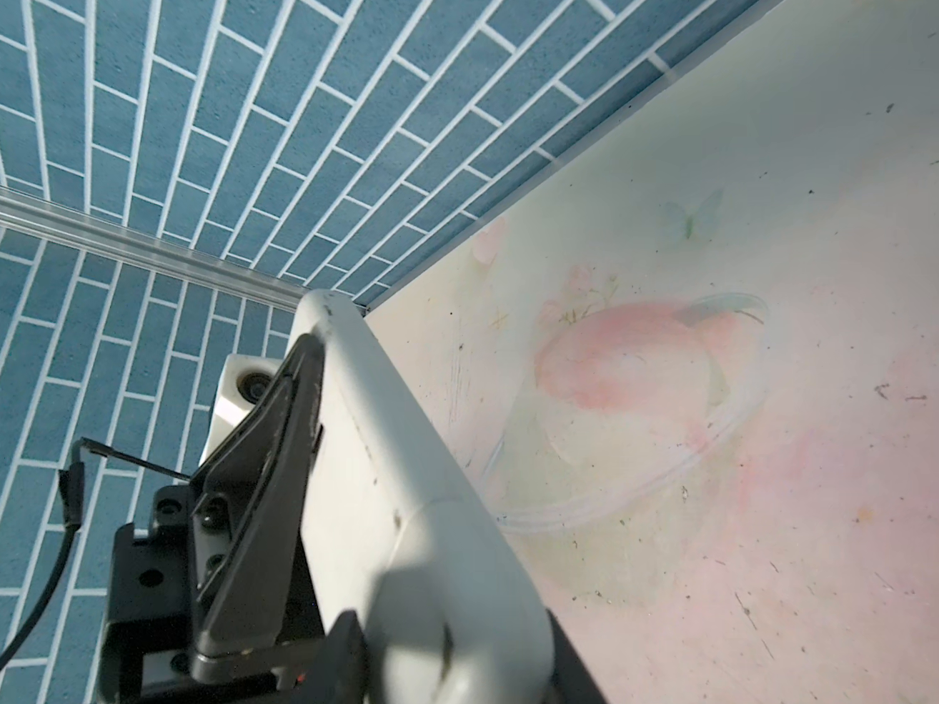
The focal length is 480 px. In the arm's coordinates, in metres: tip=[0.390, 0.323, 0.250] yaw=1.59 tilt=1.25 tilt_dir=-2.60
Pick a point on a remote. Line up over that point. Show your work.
Remote: pixel (394, 502)
Spot straight below the gripper: (434, 634)
Offset right in the image ≈ 0.007 m (as if seen from straight overhead; perspective puts the point's pixel left of the landing spot)
Offset up in the image ≈ 0.021 m
Image right, in the arm's axes = (cos(yaw), sin(yaw)) = (cos(1.59), sin(1.59)) = (-0.019, 1.000)
Image up, in the arm's axes = (-sin(yaw), cos(yaw)) = (-1.000, -0.019)
Move = offset right × image right + offset up × image up = 0.007 × (-0.019, 1.000) + 0.021 × (-1.000, -0.019) = (-0.021, 0.007) m
New position = tip + move = (0.390, 0.323) + (-0.021, 0.007) = (0.369, 0.330) m
Length of the move = √((-0.021)² + 0.007²) = 0.022 m
Lined up already (within 0.02 m)? 0.022 ≥ 0.02, so no
